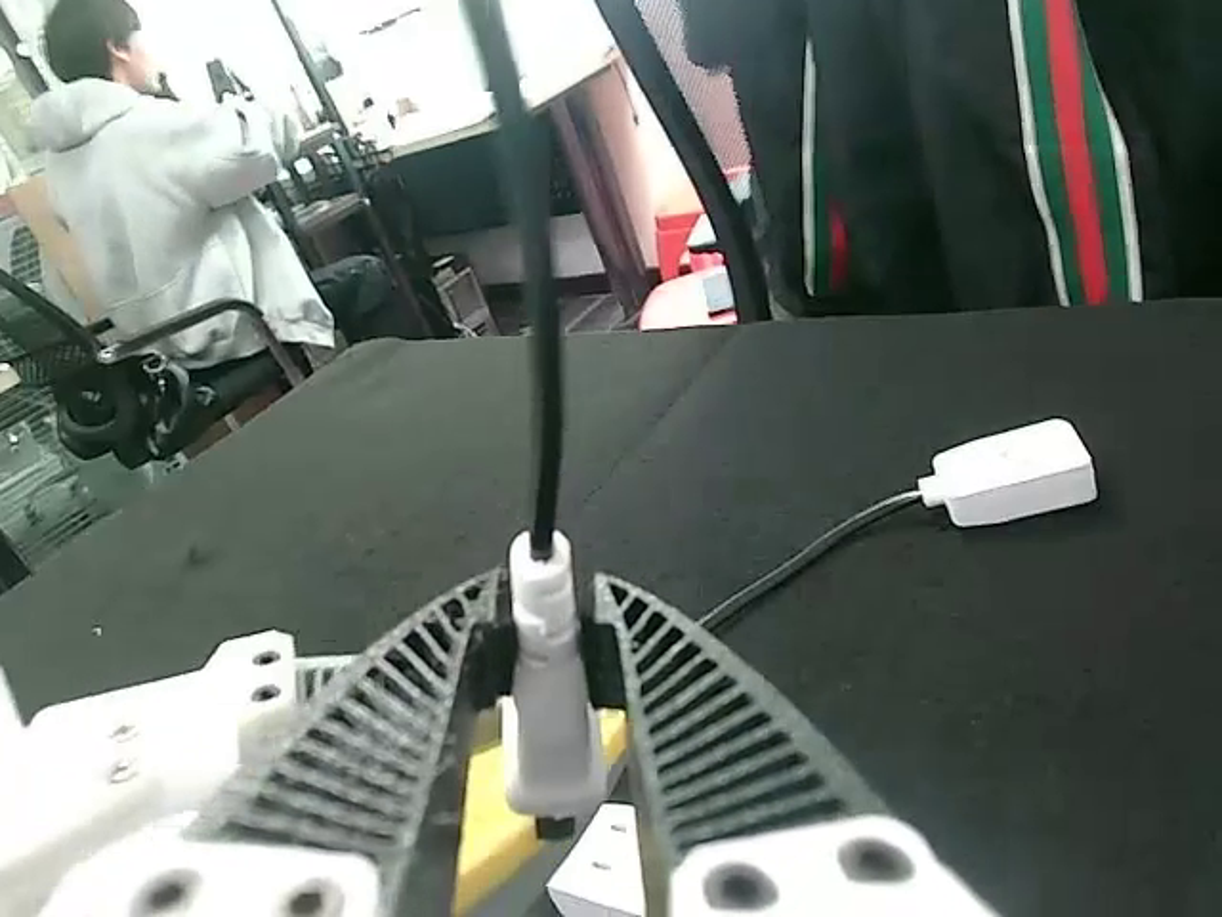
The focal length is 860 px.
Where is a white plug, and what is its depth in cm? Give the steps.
Location: (1033, 469)
Opposite edges: (996, 436), (1015, 518)
Size in the image = √((1015 − 996)² + (518 − 436)²) = 84 px
Physical size ≈ 3.0 cm
Distance = focal length × physical size ÷ size in the image = 860 × 3.0 ÷ 84 = 30.7 cm
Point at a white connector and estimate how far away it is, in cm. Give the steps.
Location: (548, 725)
Opposite edges: (544, 561), (557, 817)
Size in the image = √((557 − 544)² + (817 − 561)²) = 256 px
Physical size ≈ 3.6 cm
Distance = focal length × physical size ÷ size in the image = 860 × 3.6 ÷ 256 = 12.1 cm
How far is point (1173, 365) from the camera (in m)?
0.326
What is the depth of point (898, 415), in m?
0.360
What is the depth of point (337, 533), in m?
0.448
